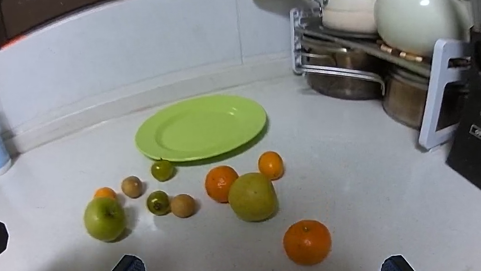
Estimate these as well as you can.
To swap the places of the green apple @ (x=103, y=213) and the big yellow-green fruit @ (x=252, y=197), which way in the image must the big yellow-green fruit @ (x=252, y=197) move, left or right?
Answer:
left
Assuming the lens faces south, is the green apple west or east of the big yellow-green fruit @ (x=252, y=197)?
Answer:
east
